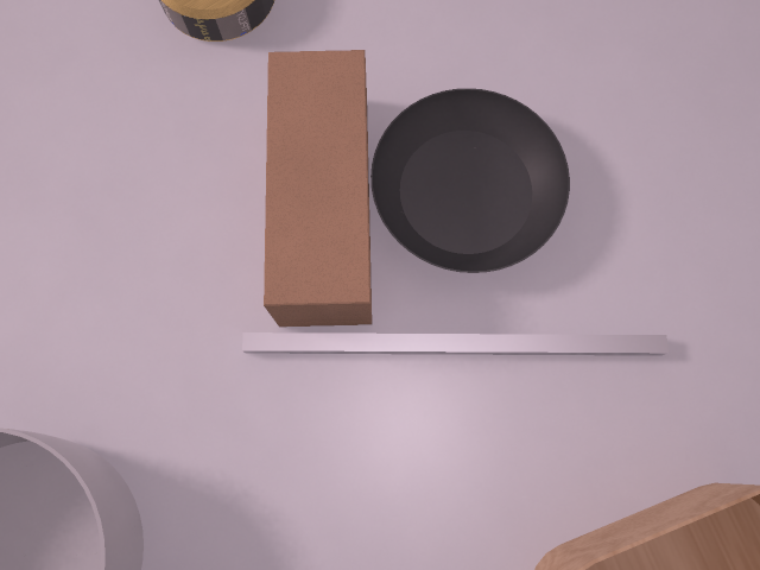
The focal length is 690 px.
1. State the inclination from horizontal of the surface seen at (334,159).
0 deg
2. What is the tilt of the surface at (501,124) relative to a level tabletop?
46 deg
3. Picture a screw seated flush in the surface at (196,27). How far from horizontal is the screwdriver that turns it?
0 deg
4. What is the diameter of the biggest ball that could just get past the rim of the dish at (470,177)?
12.7 cm
